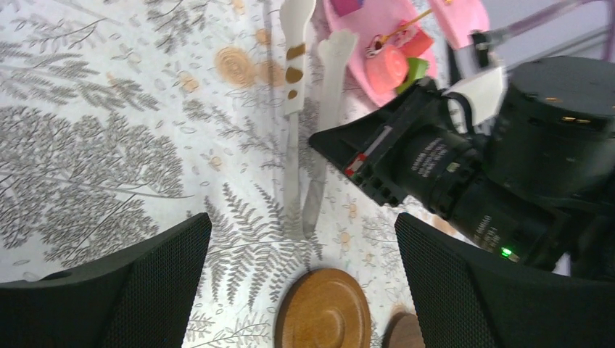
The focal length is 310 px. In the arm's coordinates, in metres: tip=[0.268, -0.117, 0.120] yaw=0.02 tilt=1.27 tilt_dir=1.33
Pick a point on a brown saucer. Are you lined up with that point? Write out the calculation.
Brown saucer: at (326, 316)
Where the gripper would land if it went straight down: (206, 236)
Error right in the picture ≈ 0.117 m
Error up in the picture ≈ -0.063 m
Picture right, in the arm's axes = (cos(yaw), sin(yaw)) = (cos(0.02), sin(0.02)) = (1.000, 0.020)
Picture up, in the arm's axes = (-sin(yaw), cos(yaw)) = (-0.020, 1.000)
Move = error right * picture right + error up * picture up = 0.117 * (1.000, 0.020) + (-0.063) * (-0.020, 1.000) = (0.118, -0.061) m
New position = tip + move = (0.268, -0.117) + (0.118, -0.061) = (0.386, -0.178) m
Length of the move = sqrt(0.118^2 + (-0.061)^2) = 0.133 m
Lined up (within 0.02 m)? 0.133 >= 0.02, so no
